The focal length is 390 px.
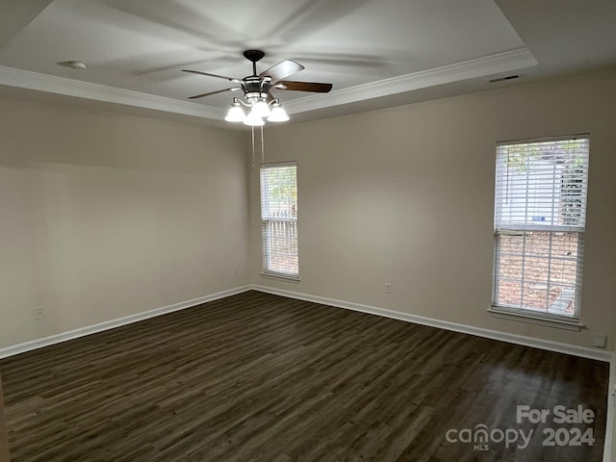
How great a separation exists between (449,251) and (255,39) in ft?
9.99

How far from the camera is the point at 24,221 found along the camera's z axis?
4.13 metres

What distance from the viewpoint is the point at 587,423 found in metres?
2.70

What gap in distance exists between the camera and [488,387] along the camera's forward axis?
3215 millimetres

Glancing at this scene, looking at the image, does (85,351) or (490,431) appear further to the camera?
(85,351)

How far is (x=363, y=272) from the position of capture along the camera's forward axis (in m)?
5.27

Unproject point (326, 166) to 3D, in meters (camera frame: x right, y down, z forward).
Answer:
(0.26, -0.92, 5.48)

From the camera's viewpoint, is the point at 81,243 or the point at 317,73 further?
the point at 81,243

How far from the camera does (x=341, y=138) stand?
528 cm

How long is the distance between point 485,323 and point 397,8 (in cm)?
333

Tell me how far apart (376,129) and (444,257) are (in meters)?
1.79

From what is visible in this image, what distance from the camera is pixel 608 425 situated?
2.55m

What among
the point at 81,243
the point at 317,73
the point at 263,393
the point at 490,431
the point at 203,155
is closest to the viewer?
the point at 490,431

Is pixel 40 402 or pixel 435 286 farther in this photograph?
pixel 435 286

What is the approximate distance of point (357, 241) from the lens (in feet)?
17.3

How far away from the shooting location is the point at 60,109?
4328 millimetres

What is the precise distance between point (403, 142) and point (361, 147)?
59 cm

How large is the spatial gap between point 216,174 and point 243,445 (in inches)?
168

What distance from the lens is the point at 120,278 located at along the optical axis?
4949 mm

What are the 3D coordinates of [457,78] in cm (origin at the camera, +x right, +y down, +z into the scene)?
(142, -145, 369)

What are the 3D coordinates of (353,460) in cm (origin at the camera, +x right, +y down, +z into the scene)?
(28, 141, 239)

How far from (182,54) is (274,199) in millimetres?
3165

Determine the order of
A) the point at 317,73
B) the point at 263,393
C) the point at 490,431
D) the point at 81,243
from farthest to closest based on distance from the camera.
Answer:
1. the point at 81,243
2. the point at 317,73
3. the point at 263,393
4. the point at 490,431
